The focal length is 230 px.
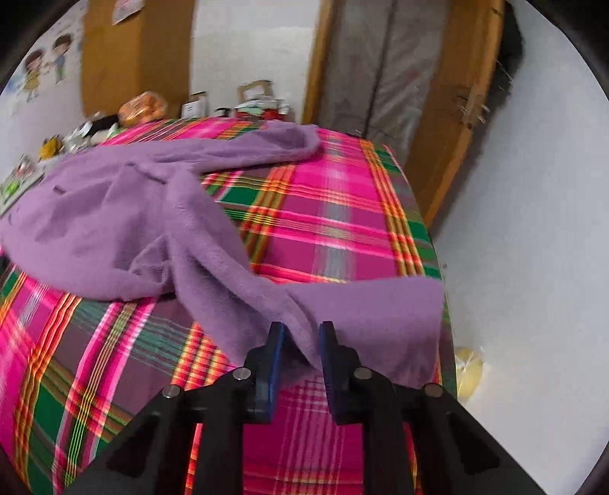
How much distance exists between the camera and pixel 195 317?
130 mm

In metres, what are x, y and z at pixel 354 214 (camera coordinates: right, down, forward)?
(0.056, -0.057, 0.242)

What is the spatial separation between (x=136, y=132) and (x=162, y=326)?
618 millimetres

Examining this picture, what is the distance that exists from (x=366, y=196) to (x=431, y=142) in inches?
44.34

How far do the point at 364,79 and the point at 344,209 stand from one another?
171.4 cm

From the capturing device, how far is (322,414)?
11.1 cm

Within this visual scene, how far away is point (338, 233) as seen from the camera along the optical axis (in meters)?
0.21

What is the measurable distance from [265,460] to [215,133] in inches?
20.11

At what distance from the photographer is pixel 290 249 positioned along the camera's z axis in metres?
0.19

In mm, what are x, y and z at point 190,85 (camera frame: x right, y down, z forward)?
(-884, -1437, 1266)

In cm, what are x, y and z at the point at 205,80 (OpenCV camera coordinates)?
(-73.5, -142.2, 123.8)

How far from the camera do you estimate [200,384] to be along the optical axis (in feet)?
0.36

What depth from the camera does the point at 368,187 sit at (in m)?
0.29

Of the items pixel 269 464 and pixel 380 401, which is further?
pixel 269 464

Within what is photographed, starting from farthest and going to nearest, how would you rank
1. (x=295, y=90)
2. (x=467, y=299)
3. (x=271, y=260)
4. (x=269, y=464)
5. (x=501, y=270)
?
(x=295, y=90), (x=467, y=299), (x=501, y=270), (x=271, y=260), (x=269, y=464)

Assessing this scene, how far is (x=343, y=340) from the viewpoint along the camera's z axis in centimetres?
13.0

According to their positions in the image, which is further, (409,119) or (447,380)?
(409,119)

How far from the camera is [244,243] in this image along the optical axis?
0.19m

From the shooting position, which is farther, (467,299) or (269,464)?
(467,299)

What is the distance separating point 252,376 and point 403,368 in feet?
0.32

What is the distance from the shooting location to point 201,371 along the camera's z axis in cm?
11.7

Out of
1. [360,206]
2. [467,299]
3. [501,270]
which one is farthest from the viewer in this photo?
[467,299]

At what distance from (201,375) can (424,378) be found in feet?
0.45
